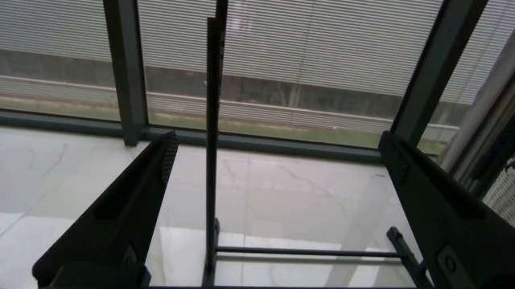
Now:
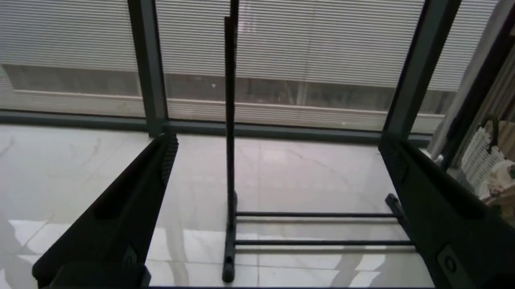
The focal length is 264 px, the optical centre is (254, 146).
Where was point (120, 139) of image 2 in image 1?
[90, 146]
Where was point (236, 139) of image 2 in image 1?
[223, 151]
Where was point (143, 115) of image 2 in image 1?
[118, 118]
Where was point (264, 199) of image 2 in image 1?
[250, 228]
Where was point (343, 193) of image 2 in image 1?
[339, 222]
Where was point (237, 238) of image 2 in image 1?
[216, 280]
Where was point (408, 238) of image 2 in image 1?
[413, 284]
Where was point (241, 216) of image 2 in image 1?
[223, 250]
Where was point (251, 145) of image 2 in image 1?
[239, 159]
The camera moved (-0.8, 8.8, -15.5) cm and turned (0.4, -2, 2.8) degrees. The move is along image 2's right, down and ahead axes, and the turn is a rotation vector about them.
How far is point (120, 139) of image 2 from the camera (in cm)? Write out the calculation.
Same point in image 1: (90, 146)
Lens distortion: small
With the camera's turn undone = (90, 146) rotated by (-0.4, 2, -2.8) degrees = (103, 155)
Parallax in x = 103 - 120 = -17 px
Pixels from centre = 103 - 254 = -151 px
Depth = (focal length * move right - pixels from centre * move ahead) / parallax = (264 * (-0.8) - (-151) * (-15.5)) / (-17) = (-211.2 - 2340.5) / (-17) = -2551.7 / (-17) = 150.1 cm
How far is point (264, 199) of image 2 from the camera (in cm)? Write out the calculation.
Same point in image 1: (250, 228)
Lens distortion: small
With the camera's turn undone = (250, 228) rotated by (-0.4, 2, -2.8) degrees = (263, 230)
Parallax in y = 230 - 199 = 31 px
Pixels from centre = 230 - 146 = 84 px
Depth = (focal length * move down - pixels from centre * move ahead) / parallax = (264 * 8.8 - 84 * (-15.5)) / 31 = (2323.2 - (-1302)) / 31 = 3625.2 / 31 = 116.9 cm
